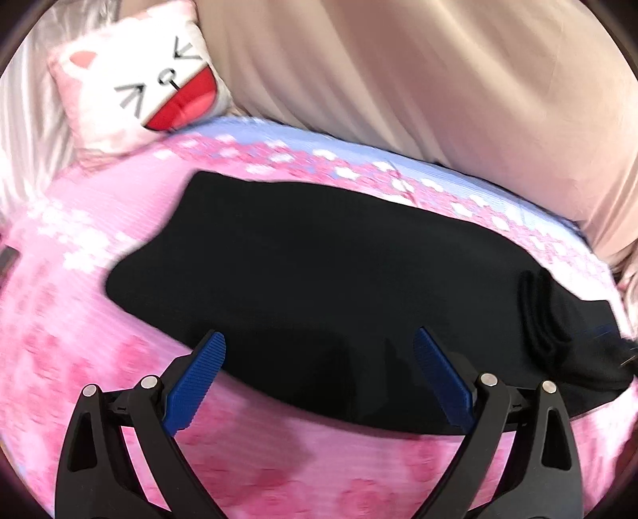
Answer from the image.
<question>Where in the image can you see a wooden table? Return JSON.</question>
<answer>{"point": null}</answer>
<question>Where in the image do you see the black pants, and how far from the camera (in inches)? Return JSON.</question>
<answer>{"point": [319, 272], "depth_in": 7.1}</answer>
<question>How far apart, point to point, are the cat-face cushion at (144, 83) and pixel (363, 137) (inches)? Return JSON.</question>
<answer>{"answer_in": 17.1}</answer>
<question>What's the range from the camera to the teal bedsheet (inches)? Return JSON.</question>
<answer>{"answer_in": null}</answer>
<question>Tell me the distance from the camera to pixel (447, 153). In inches, please. Return JSON.</question>
<answer>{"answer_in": 15.3}</answer>
